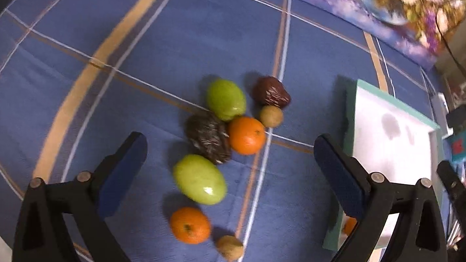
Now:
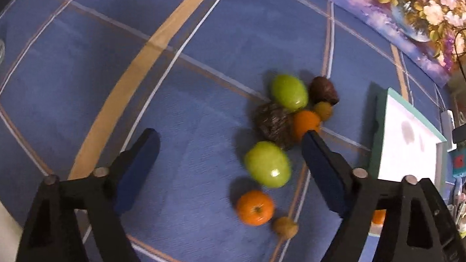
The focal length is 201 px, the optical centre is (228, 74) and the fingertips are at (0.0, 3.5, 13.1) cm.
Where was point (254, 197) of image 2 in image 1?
[184, 215]
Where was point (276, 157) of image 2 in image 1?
[207, 171]
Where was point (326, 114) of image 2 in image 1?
[274, 119]
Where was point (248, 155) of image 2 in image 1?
[176, 171]
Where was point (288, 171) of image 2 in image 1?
[222, 186]
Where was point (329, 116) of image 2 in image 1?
[280, 120]
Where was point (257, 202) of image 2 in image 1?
[187, 220]
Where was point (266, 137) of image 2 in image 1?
[198, 150]
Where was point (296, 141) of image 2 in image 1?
[234, 151]
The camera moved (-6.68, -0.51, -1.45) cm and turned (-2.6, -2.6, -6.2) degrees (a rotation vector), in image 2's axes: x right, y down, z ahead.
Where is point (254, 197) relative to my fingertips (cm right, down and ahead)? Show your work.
Match in image 1: (184, 215)
Lens distortion: too large to triangulate
Depth by eye: about 16.0 cm
Right of the camera: about 2.4 cm
Down from the camera: about 11.4 cm
From the fingertips = (right, down, depth) - fingertips = (2.4, 11.4, 16.0) - (0.0, 3.5, 13.1) = (2.4, 7.9, 2.9) cm
Would the fingertips close on that exact spot? no
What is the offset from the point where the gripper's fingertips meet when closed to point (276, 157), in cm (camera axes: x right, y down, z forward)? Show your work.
Match in image 1: (207, 171)
Lens distortion: too large to triangulate
Depth by eye: about 17.2 cm
Right of the camera: about 4.5 cm
Down from the camera: about 7.7 cm
From the fingertips = (right, down, depth) - fingertips = (4.5, 7.7, 17.2) - (0.0, 3.5, 13.1) = (4.5, 4.2, 4.1) cm
Would the fingertips close on that exact spot? no
